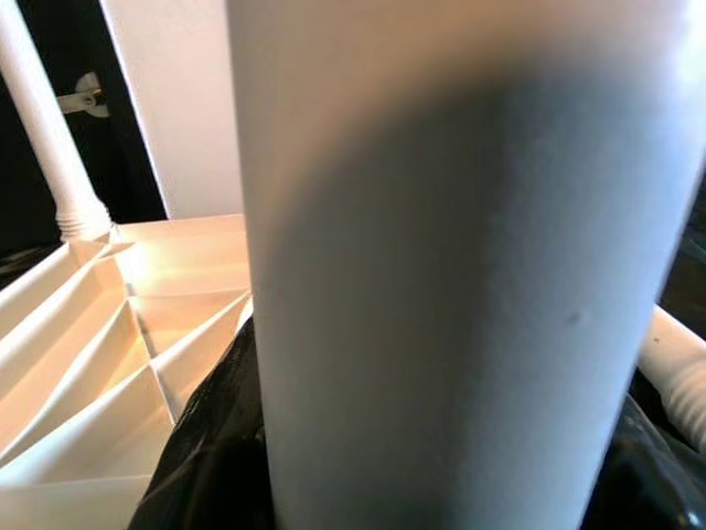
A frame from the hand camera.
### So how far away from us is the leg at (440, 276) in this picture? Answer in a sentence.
Along the camera's viewing axis, the leg at (440, 276) is 4.9 centimetres out.

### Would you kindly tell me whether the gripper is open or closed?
I'm afraid that can't be told, as no gripper fingers can be clearly seen in this photo.

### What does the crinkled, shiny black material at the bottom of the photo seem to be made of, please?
Thin black plastic sheeting

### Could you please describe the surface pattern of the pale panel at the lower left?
It has raised ribs that cross one another and divide it into hollow sections.

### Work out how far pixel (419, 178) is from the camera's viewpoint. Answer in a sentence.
The distance between the lens and pixel (419, 178) is 4.6 centimetres.

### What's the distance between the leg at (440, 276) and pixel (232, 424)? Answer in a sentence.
Going straight from the leg at (440, 276) to pixel (232, 424) covers 3.6 centimetres.

